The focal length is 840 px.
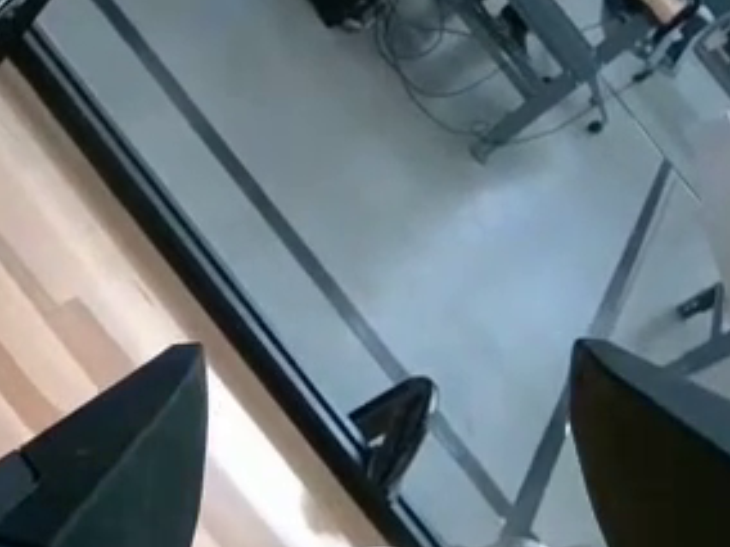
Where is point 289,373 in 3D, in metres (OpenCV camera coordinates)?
(-0.045, 0.059, 0.498)

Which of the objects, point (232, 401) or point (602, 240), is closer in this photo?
point (232, 401)

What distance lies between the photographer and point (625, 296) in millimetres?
3480

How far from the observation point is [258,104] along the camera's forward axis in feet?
7.77

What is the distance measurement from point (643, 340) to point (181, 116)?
212.3 centimetres

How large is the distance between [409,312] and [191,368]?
2.28 meters

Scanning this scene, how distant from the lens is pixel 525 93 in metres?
3.61

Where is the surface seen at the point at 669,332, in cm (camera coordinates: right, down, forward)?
(124.8, 23.9, 352.6)

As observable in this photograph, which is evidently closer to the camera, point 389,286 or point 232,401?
point 232,401

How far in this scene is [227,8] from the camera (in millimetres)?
2523

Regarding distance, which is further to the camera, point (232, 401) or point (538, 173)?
point (538, 173)

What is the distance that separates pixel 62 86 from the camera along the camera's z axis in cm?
48.3

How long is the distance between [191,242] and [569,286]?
2830 millimetres

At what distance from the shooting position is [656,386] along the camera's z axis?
0.304 feet

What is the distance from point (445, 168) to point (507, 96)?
0.79 m

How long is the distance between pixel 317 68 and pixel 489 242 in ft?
2.76

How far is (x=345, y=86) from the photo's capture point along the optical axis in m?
2.81

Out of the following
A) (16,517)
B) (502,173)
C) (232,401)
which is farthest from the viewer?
(502,173)

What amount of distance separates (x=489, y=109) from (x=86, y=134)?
314.4cm

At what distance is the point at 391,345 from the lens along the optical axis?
222.6 centimetres

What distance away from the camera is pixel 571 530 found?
2.37m

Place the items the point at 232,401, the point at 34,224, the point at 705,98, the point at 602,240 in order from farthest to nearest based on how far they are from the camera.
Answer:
1. the point at 705,98
2. the point at 602,240
3. the point at 232,401
4. the point at 34,224

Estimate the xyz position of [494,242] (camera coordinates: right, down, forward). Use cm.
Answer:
(45.0, -11.1, 296.1)
